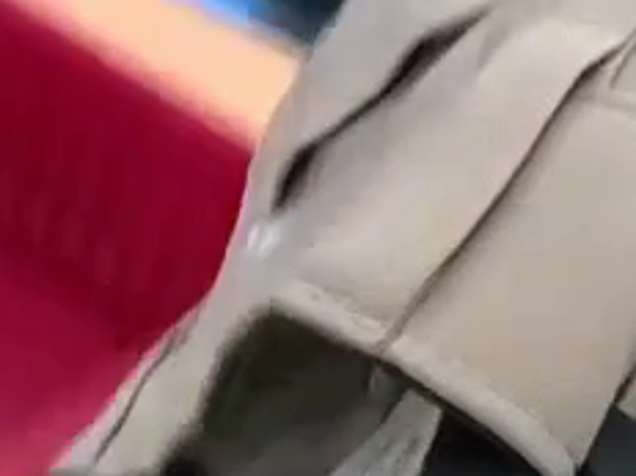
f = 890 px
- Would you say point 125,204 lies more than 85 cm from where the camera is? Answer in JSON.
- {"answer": false}
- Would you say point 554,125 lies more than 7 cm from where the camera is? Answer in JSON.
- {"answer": true}
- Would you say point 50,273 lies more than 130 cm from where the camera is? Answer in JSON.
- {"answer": false}
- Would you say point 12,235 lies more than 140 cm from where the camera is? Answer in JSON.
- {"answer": false}
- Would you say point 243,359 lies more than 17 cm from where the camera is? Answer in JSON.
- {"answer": false}
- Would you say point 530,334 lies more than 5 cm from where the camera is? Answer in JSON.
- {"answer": true}
